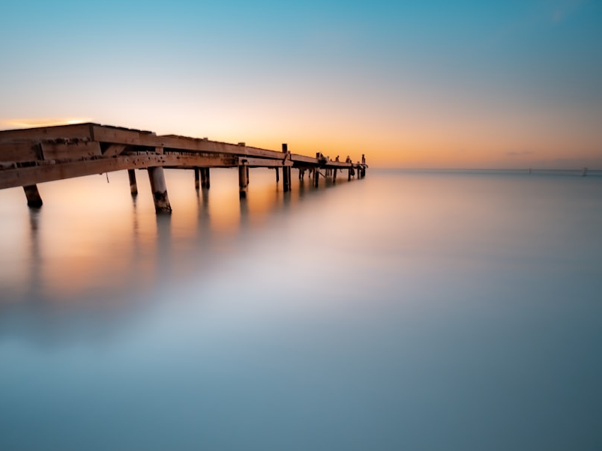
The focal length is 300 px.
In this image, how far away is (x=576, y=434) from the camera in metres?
1.41

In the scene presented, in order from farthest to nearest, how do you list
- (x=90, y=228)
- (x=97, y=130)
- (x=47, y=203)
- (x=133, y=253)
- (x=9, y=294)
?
(x=47, y=203), (x=90, y=228), (x=133, y=253), (x=97, y=130), (x=9, y=294)

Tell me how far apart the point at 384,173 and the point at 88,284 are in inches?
2786

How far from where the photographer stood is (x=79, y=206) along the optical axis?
9.33 m

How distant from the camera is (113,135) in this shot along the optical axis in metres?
3.85

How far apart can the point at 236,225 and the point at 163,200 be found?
88.5 inches

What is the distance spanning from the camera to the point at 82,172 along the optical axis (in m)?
3.40

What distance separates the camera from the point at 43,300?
8.49 ft

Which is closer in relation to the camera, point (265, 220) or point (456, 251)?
point (456, 251)

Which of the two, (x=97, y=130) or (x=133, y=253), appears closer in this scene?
(x=97, y=130)

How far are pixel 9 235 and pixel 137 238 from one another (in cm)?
241

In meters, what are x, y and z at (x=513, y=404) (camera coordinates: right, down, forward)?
(1.08, 0.91, 1.58)

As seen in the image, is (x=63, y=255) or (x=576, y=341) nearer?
(x=576, y=341)

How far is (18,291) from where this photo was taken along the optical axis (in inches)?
108

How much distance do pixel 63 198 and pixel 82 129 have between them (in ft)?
38.1

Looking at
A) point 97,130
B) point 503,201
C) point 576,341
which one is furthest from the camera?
point 503,201

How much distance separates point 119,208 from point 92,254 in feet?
18.4

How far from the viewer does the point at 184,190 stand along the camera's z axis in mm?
16446

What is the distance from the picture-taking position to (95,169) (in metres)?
3.66

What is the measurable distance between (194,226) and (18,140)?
11.3ft

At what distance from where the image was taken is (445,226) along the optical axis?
23.2 ft

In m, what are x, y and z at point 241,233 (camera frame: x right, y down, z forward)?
(-1.17, 0.15, 5.73)

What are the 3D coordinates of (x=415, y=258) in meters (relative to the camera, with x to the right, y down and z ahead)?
(1.63, 0.47, 4.37)
